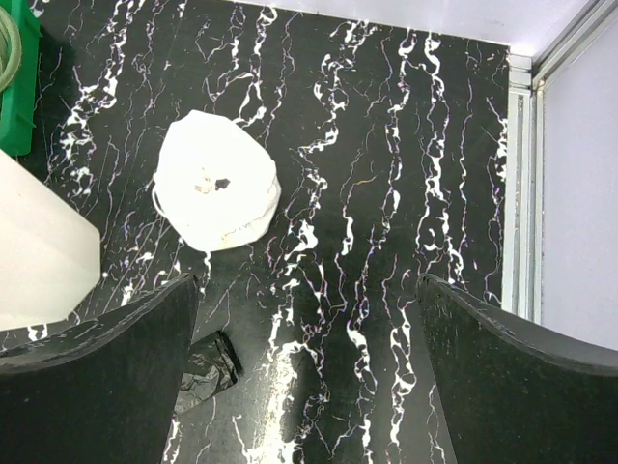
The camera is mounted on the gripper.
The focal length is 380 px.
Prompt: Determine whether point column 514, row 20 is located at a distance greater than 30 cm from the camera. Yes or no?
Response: yes

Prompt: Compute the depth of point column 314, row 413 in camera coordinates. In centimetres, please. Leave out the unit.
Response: 44.3

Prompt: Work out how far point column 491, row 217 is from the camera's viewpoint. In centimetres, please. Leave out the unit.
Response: 50.9

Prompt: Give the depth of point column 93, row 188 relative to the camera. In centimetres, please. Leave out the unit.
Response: 50.3

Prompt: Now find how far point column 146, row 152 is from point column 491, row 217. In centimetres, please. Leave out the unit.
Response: 48.0

